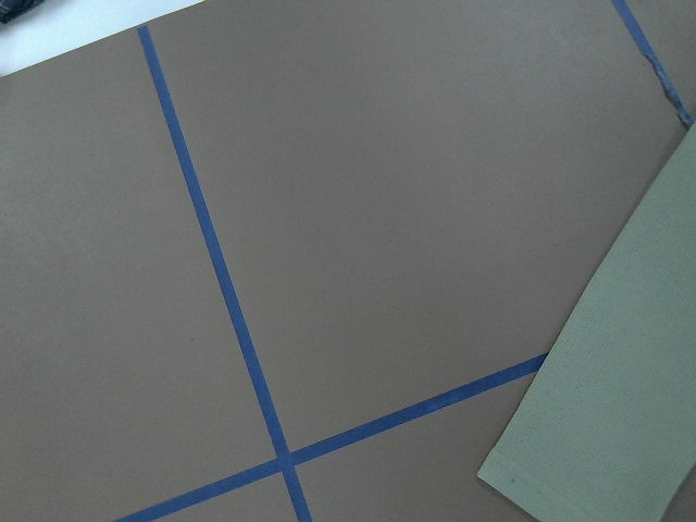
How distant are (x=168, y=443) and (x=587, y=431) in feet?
1.040

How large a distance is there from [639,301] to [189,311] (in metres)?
0.354

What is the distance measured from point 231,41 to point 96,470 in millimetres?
373

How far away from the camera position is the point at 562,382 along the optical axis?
1.255 ft

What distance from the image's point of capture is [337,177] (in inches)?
16.62

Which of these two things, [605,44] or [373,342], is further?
[605,44]

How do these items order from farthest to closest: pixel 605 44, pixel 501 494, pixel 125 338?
pixel 605 44 → pixel 125 338 → pixel 501 494

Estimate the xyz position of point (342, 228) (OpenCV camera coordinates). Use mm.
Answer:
(-5, -29, 414)

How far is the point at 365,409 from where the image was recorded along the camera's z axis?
387 millimetres

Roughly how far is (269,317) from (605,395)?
26.3 cm

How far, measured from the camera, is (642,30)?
433 mm

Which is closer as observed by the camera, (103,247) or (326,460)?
(326,460)

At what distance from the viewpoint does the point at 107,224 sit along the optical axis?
0.424m

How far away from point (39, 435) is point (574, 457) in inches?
16.11

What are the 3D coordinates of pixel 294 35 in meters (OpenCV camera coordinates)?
(-0.048, -0.203, 0.448)

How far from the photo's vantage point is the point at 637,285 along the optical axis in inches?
15.48

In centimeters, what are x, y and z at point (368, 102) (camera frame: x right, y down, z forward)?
(1.7, -13.8, 43.3)

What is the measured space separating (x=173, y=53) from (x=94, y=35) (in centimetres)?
10.4

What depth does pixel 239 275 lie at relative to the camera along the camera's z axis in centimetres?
41.1

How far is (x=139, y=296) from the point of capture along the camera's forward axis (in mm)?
411

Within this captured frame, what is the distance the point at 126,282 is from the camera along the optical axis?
414 millimetres

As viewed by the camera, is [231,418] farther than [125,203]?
No

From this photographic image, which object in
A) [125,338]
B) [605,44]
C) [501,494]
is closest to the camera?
[501,494]
